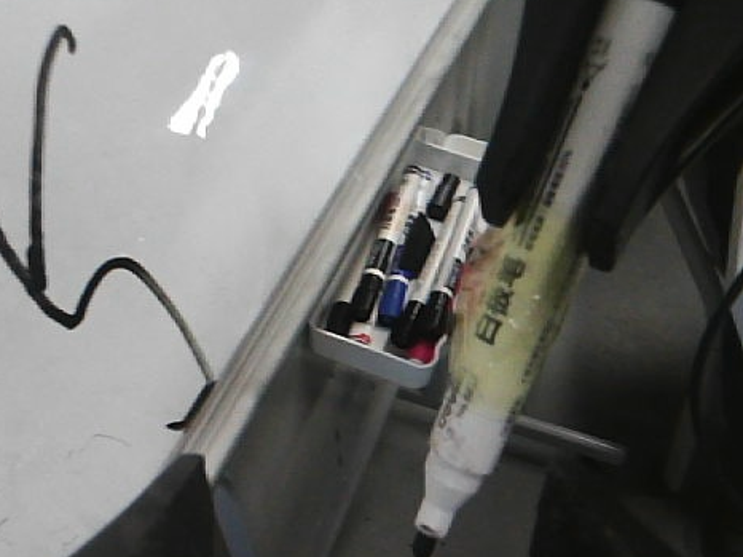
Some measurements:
Operator: offset fingertips→the marker at column 525, row 268, gripper frame, all three axes
(Unit: cm) Positive means left and down and forward.
Robot: -3.1, -2.0, 5.2
